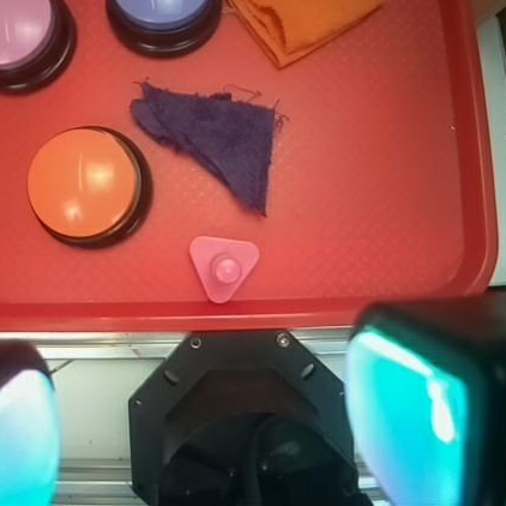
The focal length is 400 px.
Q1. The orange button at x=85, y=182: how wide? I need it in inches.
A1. 3.0

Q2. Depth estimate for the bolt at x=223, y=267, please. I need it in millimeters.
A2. 270

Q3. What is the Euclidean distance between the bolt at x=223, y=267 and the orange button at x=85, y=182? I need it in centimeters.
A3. 10.6

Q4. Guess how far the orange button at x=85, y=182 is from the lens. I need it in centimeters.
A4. 25.1

